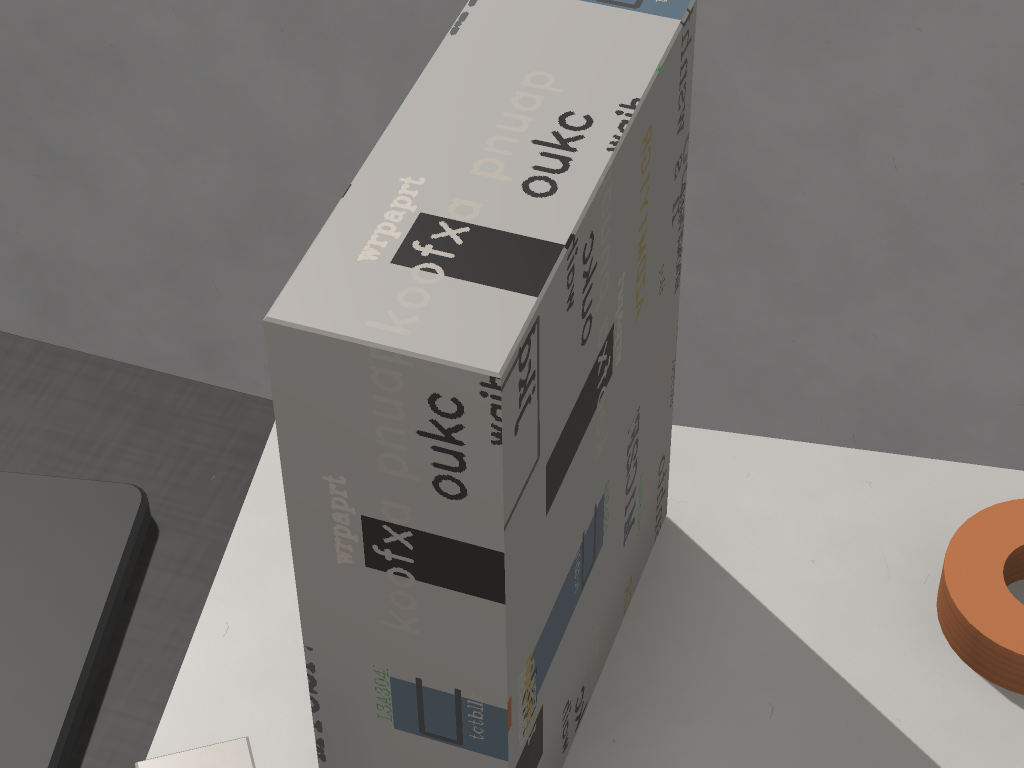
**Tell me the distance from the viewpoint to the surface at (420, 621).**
The distance from the camera to the surface at (420, 621) comes out to 56.3cm.

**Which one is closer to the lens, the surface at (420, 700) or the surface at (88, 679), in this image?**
Between the surface at (420, 700) and the surface at (88, 679), the lens is nearest to the surface at (420, 700).

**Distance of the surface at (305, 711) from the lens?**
The surface at (305, 711) lies at roughly 68.7cm from the camera.

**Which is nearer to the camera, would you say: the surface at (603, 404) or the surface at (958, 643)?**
Of the surface at (603, 404) and the surface at (958, 643), nearest the camera position is the surface at (603, 404).

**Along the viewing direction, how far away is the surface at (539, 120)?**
The distance from the camera to the surface at (539, 120) is 55.5cm.

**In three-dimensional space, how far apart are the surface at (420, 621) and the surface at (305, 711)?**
The surface at (305, 711) lies at a distance from the surface at (420, 621) of about 13.8cm.

